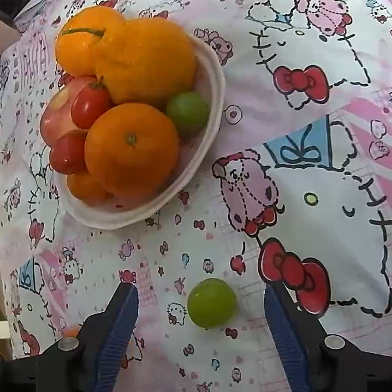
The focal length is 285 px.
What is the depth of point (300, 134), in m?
0.187
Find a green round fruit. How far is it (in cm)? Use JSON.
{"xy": [211, 303], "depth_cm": 17.6}
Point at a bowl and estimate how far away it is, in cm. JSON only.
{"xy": [208, 127], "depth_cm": 20.2}
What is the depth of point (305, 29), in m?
0.186
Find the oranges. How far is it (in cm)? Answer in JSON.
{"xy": [132, 149], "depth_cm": 17.2}
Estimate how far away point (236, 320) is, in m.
0.187
